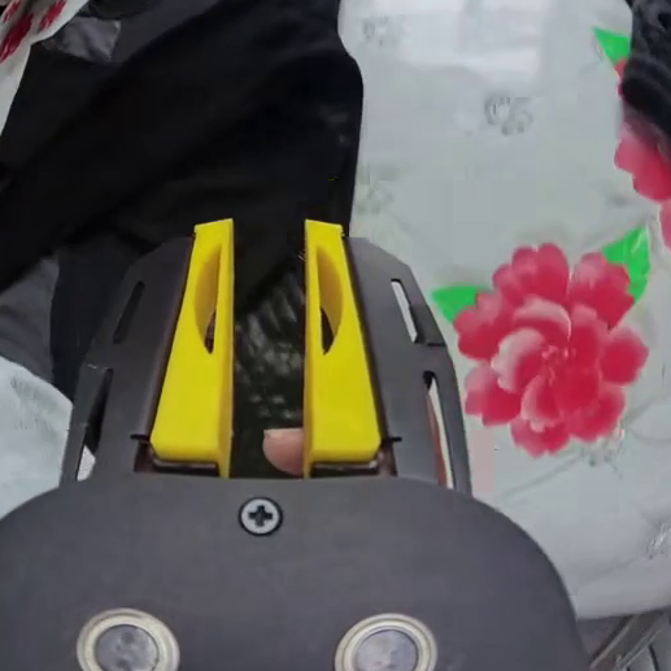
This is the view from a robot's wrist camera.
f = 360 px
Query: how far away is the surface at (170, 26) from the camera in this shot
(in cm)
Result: That's 25.2 cm.
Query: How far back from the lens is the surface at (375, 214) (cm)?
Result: Approximately 24.0 cm.
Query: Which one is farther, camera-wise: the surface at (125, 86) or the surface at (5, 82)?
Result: My answer is the surface at (5, 82).
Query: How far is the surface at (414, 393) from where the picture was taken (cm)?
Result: 7.8 cm from the camera.
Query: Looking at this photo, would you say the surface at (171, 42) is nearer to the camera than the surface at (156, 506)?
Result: No.
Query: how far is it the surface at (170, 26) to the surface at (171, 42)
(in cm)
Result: Somewhere around 5.0 cm.
